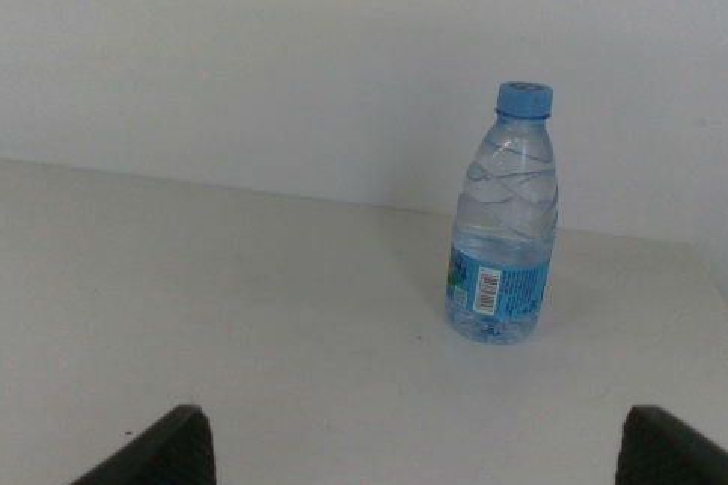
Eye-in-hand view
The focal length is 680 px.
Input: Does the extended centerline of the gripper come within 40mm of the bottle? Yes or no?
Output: no
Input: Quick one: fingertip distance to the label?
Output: 330mm
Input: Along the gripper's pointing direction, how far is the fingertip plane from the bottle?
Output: 304mm
